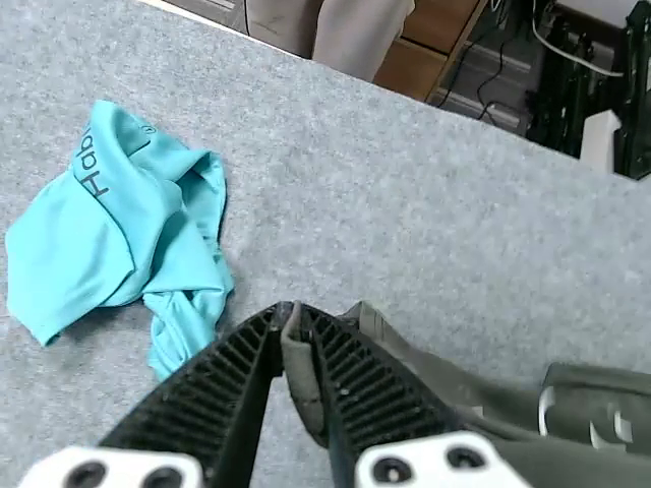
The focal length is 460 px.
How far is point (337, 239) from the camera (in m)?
0.40
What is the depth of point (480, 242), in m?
0.41
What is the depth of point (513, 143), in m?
0.45
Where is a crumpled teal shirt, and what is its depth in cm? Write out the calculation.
Location: (112, 245)
Edge pixels: (32, 201), (227, 297)
Apparent size = sqrt((227 - 32)**2 + (297 - 201)**2) = 217 px
Real size ~ 17.2 cm
Depth = focal length * real size / apparent size = 460 * 17.2 / 217 = 36.5 cm
